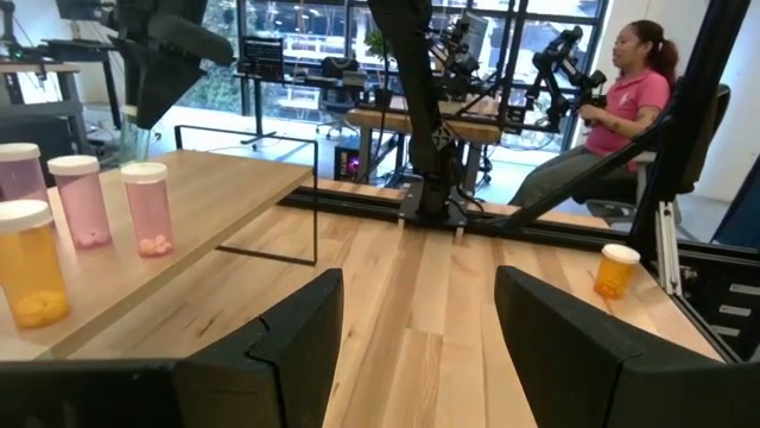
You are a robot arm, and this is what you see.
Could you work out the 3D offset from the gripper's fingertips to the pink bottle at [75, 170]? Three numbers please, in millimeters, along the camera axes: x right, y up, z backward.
-215, 50, -143

